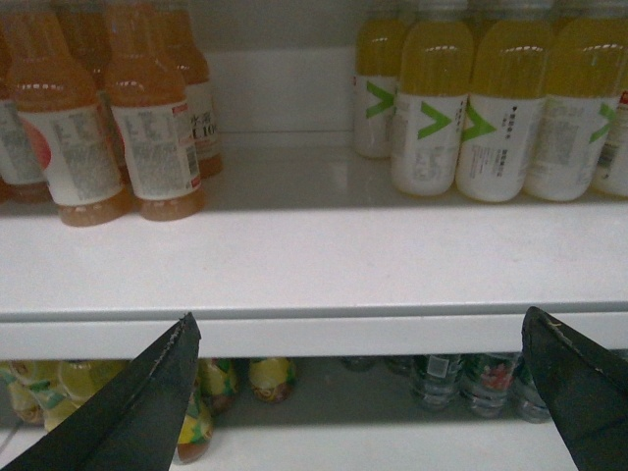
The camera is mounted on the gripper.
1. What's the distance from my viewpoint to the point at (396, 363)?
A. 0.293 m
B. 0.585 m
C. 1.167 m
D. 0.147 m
B
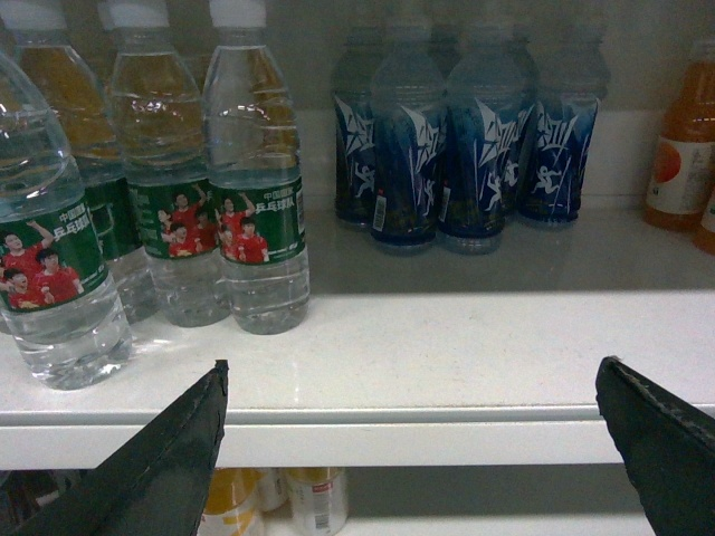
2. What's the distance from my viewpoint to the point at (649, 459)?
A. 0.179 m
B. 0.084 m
B
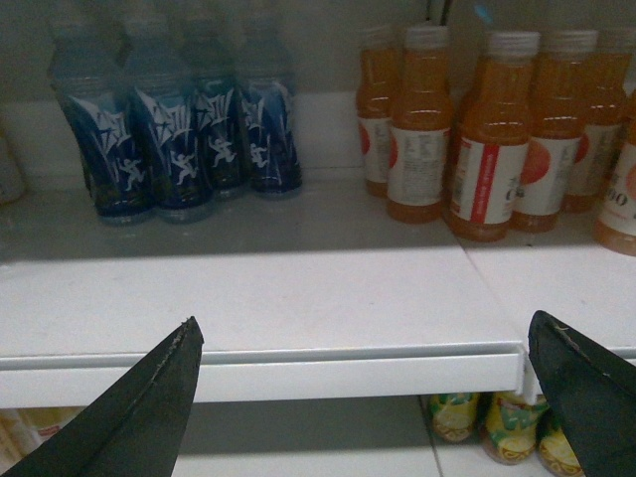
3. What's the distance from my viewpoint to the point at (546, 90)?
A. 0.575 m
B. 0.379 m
B
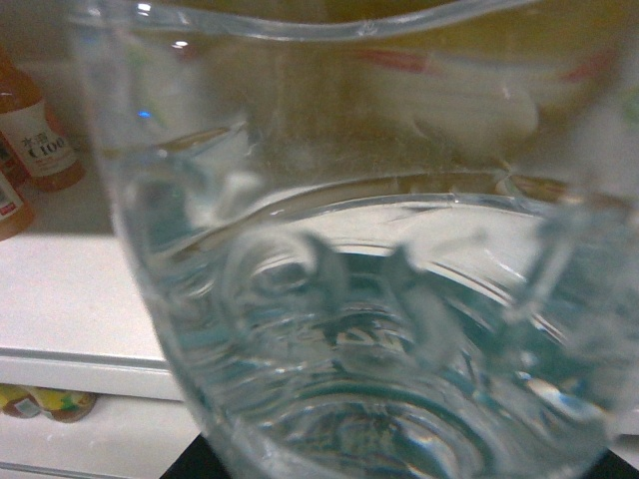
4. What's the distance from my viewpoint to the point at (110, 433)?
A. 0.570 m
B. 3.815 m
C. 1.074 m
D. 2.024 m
A
